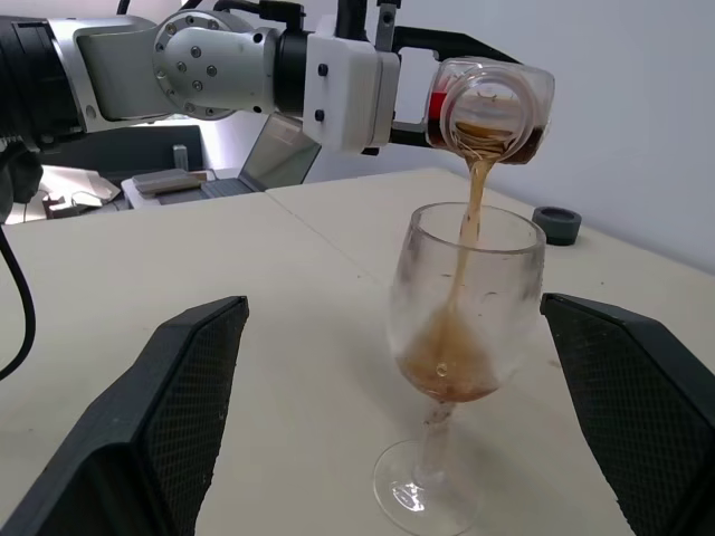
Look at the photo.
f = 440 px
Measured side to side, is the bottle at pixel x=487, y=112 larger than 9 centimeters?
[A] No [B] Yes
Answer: [A] No
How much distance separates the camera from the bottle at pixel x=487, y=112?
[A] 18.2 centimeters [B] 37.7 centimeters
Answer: [A] 18.2 centimeters
